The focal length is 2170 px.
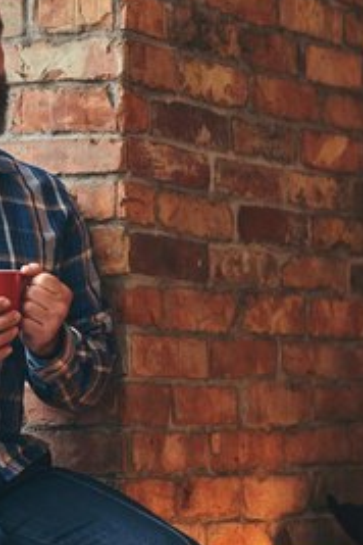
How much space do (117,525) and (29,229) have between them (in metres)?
0.49

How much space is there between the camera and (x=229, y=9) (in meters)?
3.66

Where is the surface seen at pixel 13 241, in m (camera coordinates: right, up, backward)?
(-0.25, 0.05, -3.26)

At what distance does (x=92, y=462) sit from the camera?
3372mm

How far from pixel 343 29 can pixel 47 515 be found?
130 cm

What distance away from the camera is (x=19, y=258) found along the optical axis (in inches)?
129

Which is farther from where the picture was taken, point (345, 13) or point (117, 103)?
point (345, 13)

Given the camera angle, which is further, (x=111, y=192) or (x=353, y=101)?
(x=353, y=101)

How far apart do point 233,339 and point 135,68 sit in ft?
1.71

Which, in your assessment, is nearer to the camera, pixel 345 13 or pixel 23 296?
pixel 23 296

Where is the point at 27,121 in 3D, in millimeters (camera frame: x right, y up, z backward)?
(-246, 241, -3456)

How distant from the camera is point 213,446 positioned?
11.7ft

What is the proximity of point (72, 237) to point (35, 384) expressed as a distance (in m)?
0.23

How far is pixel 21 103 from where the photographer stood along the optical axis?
3.46 meters

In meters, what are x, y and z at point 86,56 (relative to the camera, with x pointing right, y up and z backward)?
(-0.15, 0.34, -3.40)

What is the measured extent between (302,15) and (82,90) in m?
0.62

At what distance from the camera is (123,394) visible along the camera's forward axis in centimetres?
336

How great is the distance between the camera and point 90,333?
3269mm

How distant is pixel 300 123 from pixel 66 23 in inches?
23.5

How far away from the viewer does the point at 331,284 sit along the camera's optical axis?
393 cm

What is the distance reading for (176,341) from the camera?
11.4 ft
